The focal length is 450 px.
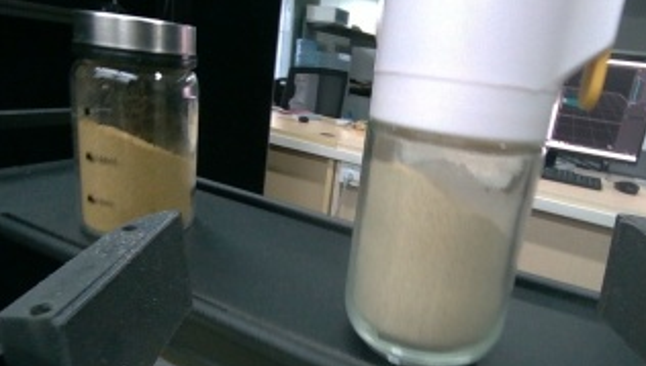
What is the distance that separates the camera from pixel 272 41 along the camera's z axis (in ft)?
5.313

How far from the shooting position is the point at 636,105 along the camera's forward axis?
1642 millimetres

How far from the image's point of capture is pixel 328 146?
5.738 ft

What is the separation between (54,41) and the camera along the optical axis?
1.260 m

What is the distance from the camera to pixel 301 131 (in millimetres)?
1923

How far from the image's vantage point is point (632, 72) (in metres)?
1.640

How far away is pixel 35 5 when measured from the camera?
1186 mm

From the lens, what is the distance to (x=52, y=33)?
125.4 cm

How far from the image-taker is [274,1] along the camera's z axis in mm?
1580
